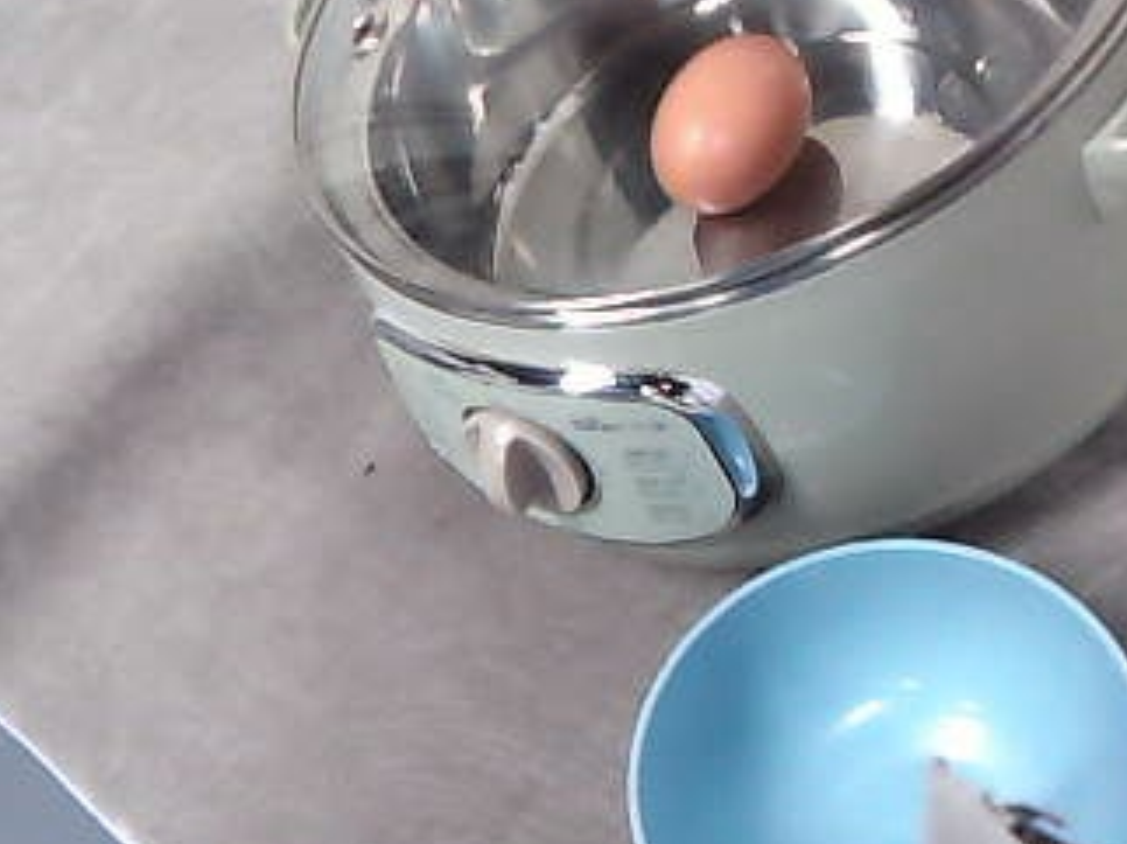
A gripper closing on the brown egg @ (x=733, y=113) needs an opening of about 5 cm.
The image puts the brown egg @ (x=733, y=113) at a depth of 46 cm.
